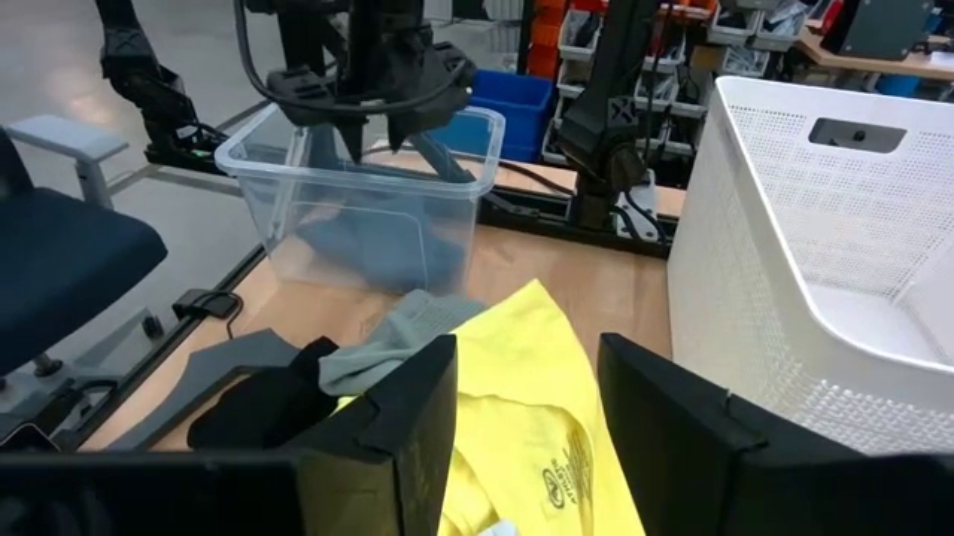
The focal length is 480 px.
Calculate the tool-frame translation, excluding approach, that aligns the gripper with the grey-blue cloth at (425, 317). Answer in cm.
Left 5.9 cm, down 13.9 cm
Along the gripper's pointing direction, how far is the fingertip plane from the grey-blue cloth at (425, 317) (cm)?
30.3 cm
